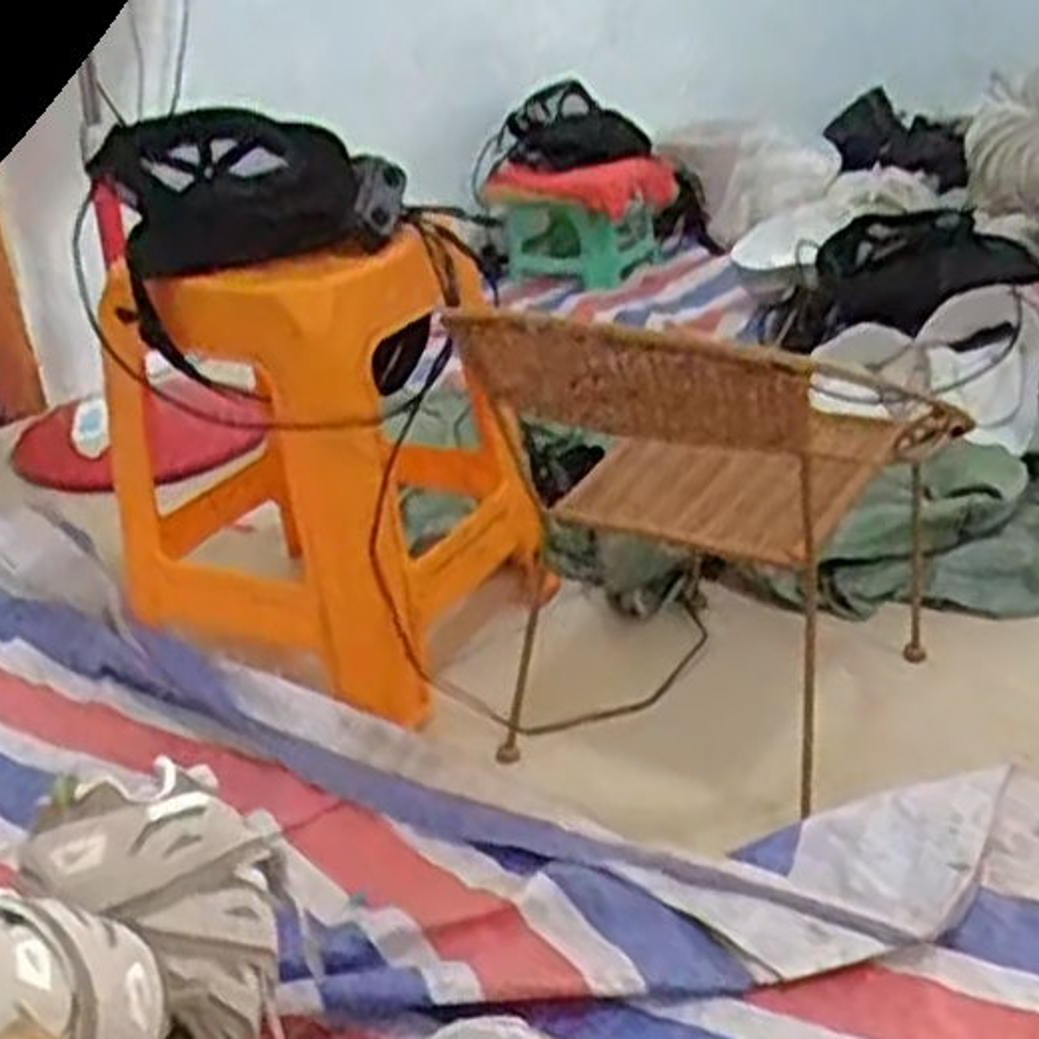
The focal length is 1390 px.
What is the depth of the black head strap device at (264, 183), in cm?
133.8
